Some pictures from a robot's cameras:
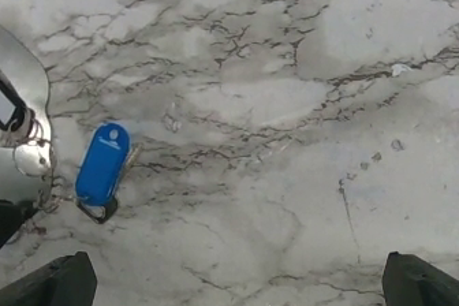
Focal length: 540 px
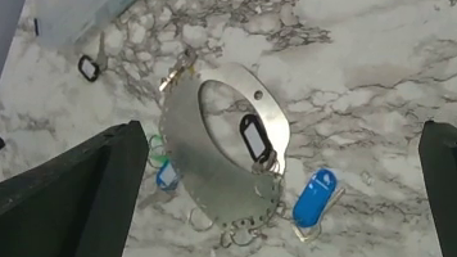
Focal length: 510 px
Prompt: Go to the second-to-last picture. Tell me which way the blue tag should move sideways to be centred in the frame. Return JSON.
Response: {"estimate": "right"}

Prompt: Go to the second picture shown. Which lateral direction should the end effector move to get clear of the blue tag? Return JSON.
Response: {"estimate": "left"}

